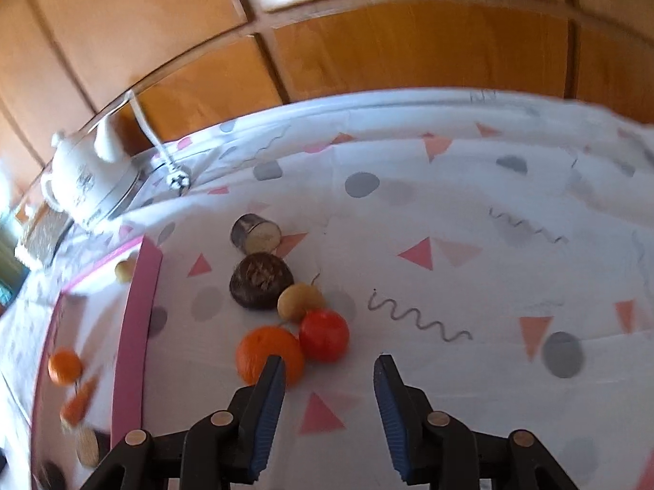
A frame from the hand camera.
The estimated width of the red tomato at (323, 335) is 2.8 cm.
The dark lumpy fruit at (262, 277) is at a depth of 19.3 cm.
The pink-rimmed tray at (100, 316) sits 25.0 cm from the camera.
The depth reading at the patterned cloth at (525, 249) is 17.5 cm.
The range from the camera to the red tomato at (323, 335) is 16.0 cm.
